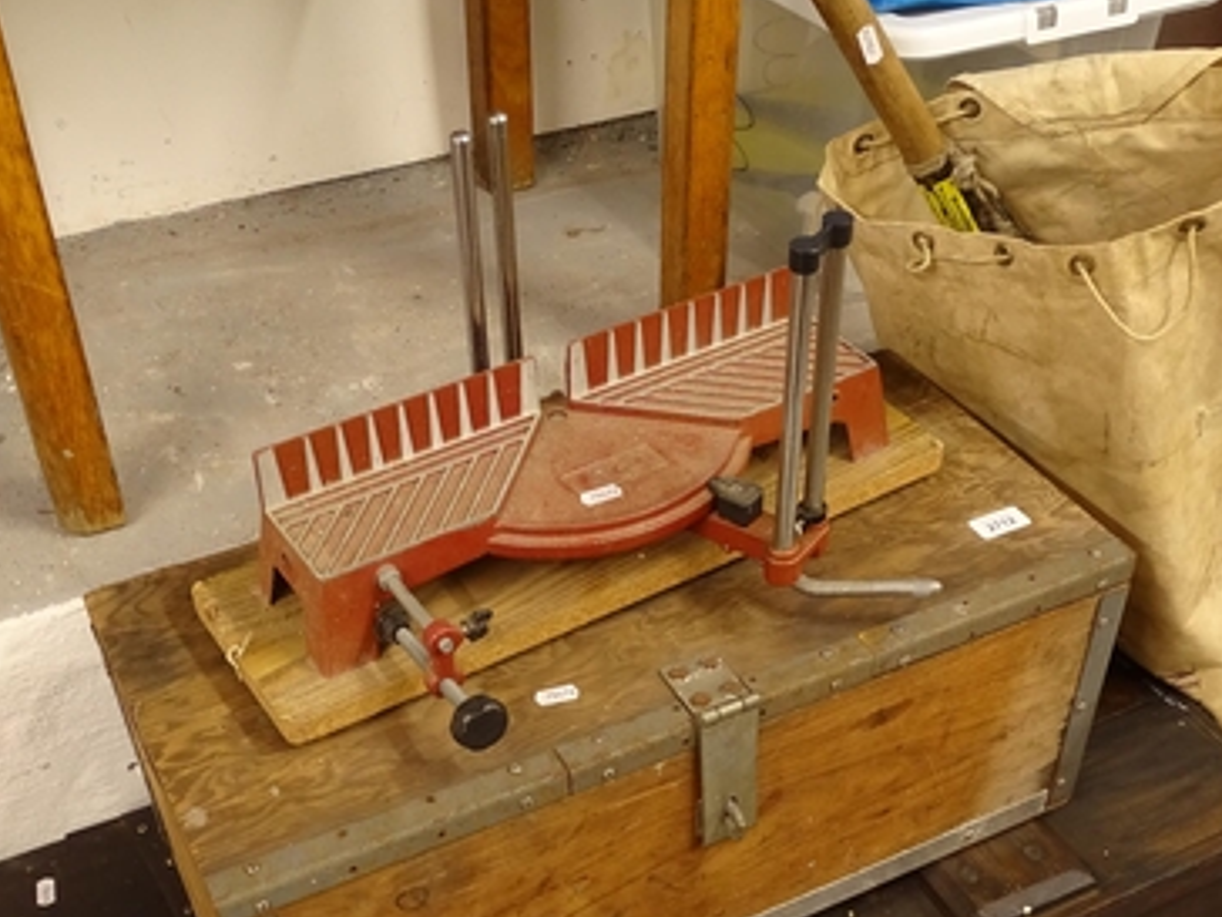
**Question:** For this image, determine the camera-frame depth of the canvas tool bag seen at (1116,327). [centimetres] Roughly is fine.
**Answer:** Somewhere near 174 centimetres.

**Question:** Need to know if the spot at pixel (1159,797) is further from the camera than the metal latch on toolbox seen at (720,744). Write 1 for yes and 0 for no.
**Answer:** 1

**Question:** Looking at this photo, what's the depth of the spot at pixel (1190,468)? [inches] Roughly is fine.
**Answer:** 73 inches from the camera.

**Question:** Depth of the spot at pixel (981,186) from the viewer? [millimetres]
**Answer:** Maybe 1888 millimetres.

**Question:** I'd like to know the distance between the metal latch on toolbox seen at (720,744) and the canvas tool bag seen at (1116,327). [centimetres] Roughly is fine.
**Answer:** The distance is about 44 centimetres.

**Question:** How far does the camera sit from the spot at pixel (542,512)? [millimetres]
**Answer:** Depth: 1623 millimetres.

